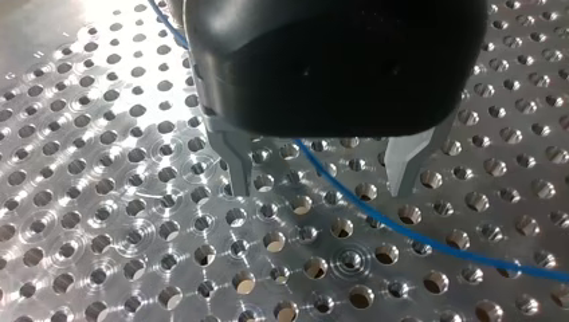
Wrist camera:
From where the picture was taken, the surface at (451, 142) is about 18.1 cm away.
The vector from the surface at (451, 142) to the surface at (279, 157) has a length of 7.6 cm.
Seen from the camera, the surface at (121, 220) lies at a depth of 17.2 cm.
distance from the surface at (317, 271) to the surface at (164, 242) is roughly 6.3 cm
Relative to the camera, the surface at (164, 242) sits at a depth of 16.5 cm.
